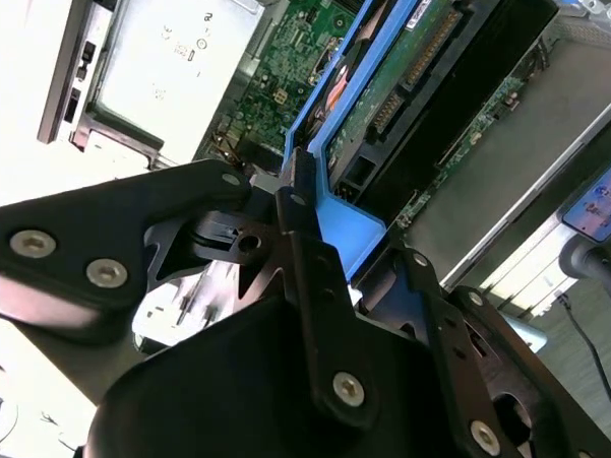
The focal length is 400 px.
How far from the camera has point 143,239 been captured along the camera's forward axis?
0.078 metres

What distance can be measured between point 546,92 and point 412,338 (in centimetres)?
36.9

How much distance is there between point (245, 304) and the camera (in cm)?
10.2

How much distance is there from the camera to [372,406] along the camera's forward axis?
65mm

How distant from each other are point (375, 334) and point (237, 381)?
0.034m

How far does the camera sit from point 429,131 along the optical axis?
0.124 meters

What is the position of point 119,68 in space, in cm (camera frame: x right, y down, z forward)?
(-12.6, -10.9, 26.9)

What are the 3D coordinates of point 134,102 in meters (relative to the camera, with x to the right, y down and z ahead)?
(-0.121, -0.090, 0.282)

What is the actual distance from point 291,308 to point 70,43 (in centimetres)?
26.0

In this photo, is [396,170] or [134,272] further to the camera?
[396,170]

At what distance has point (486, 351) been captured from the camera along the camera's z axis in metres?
0.105

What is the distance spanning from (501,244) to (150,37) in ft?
0.986

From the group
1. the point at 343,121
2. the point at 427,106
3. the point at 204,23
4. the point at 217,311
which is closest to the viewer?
the point at 427,106

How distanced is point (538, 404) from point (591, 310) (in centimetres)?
199.8

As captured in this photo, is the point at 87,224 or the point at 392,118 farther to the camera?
the point at 392,118

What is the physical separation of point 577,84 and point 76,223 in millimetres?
388

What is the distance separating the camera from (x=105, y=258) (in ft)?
0.229

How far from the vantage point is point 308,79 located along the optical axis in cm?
40.5

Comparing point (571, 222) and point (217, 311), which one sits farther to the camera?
point (217, 311)

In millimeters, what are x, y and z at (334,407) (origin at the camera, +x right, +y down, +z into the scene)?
(4, 27, 61)

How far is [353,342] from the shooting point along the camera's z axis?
0.074m

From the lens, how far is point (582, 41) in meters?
0.349

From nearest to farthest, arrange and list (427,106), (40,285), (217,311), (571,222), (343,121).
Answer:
(40,285) → (427,106) → (343,121) → (571,222) → (217,311)
